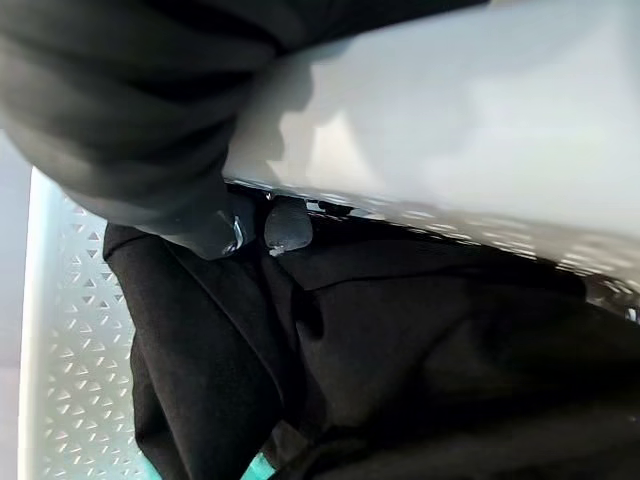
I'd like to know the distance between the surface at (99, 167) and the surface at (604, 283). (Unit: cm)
It comes to 14.3 cm.
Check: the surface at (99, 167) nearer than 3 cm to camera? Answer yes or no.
No
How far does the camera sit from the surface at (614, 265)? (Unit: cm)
The camera is 7.1 cm from the surface at (614, 265).
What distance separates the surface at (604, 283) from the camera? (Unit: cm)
About 10.0 cm.
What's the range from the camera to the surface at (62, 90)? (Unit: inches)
I'd estimate 1.9 in.
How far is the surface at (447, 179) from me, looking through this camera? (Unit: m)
Estimated at 0.061 m.
